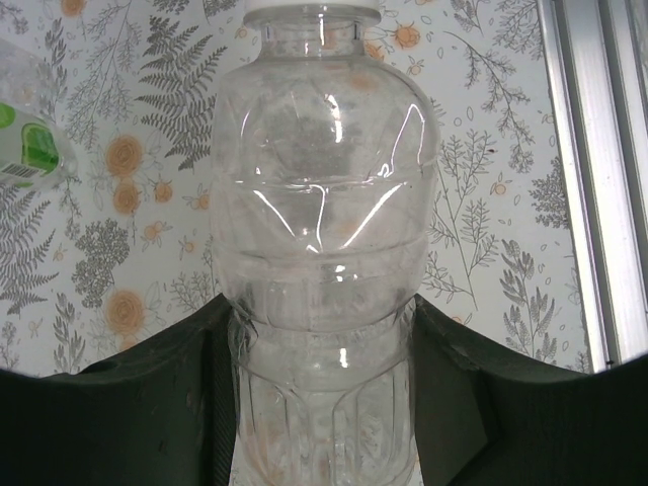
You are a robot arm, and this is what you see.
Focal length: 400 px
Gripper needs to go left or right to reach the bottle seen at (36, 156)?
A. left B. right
A
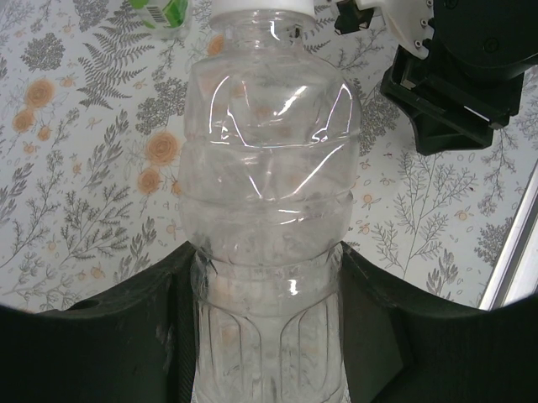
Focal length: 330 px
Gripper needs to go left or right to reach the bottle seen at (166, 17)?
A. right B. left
B
